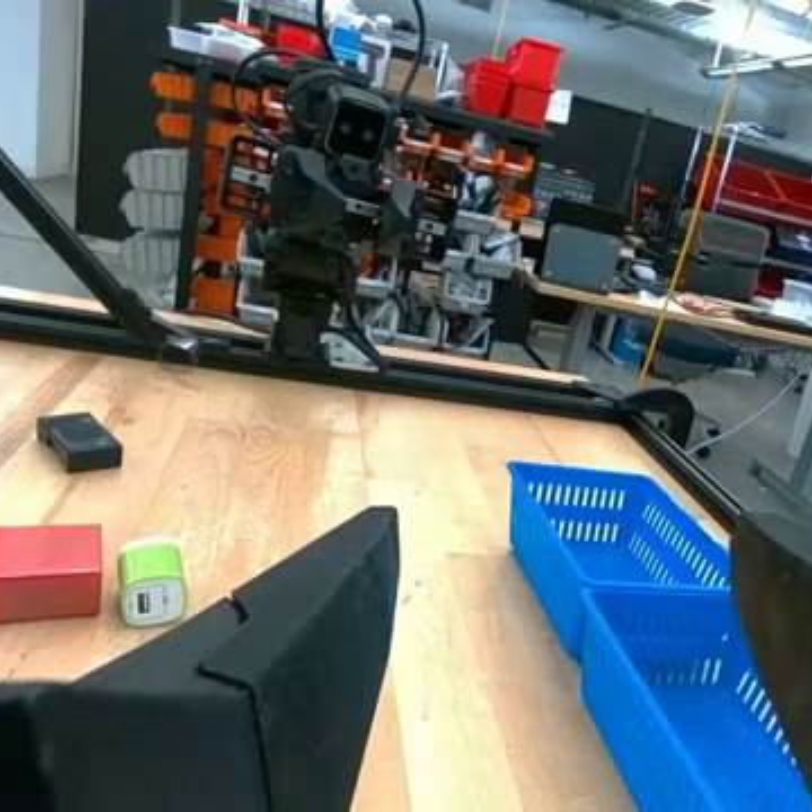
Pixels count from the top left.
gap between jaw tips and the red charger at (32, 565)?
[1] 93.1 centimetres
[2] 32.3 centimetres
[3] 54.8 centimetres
2

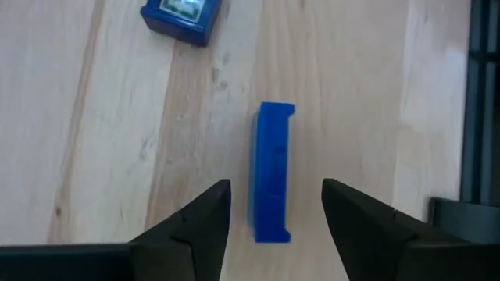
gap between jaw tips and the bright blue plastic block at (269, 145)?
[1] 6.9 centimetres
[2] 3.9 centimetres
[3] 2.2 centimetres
3

